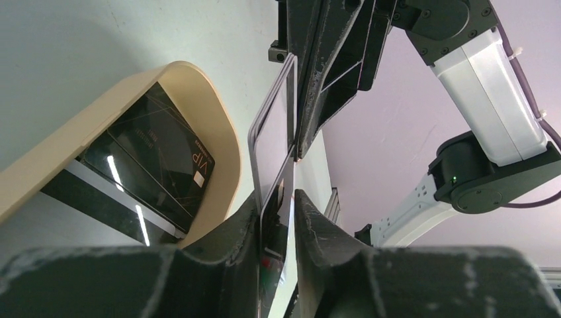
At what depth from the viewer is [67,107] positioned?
147mm

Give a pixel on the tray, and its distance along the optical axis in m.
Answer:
[222, 125], 0.221 m

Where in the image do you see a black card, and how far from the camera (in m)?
[156,159], 0.173 m

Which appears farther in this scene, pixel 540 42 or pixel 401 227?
pixel 540 42

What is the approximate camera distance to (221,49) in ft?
1.01

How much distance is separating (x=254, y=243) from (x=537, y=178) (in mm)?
381

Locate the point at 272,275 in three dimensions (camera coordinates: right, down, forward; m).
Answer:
(-0.004, 0.051, 0.125)

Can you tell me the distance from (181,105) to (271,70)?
0.922 feet

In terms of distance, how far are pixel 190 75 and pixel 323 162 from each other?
622 millimetres

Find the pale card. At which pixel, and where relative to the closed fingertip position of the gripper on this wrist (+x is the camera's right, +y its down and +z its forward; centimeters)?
(272, 142), offset (-0.2, -2.4, -4.1)

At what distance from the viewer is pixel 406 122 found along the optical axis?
79.9 centimetres

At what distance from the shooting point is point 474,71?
0.26m

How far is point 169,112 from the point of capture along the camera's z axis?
0.19 meters

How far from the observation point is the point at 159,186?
173mm

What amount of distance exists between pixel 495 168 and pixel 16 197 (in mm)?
419

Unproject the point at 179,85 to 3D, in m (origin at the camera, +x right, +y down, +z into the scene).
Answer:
(-0.070, -0.051, 0.193)

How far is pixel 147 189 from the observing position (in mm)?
164

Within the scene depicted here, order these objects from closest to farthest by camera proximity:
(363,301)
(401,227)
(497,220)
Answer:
1. (363,301)
2. (401,227)
3. (497,220)

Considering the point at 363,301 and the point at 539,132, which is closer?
the point at 363,301

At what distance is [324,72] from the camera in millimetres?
142
